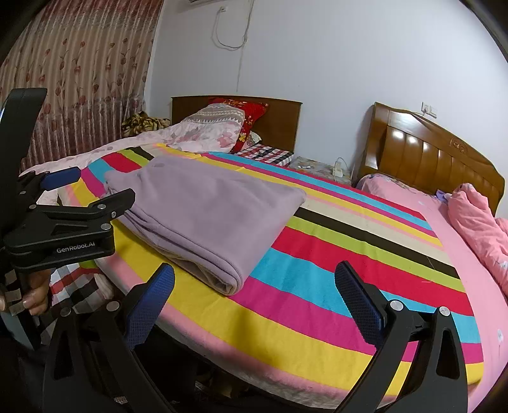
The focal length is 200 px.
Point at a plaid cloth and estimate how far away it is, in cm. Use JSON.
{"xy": [260, 152], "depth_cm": 154.2}
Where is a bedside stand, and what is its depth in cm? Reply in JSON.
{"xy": [304, 165], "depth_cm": 149.5}
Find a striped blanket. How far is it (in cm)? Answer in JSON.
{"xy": [286, 334], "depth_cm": 16.9}
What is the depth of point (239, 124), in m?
1.38
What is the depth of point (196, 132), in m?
1.40
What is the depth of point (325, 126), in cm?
152.6
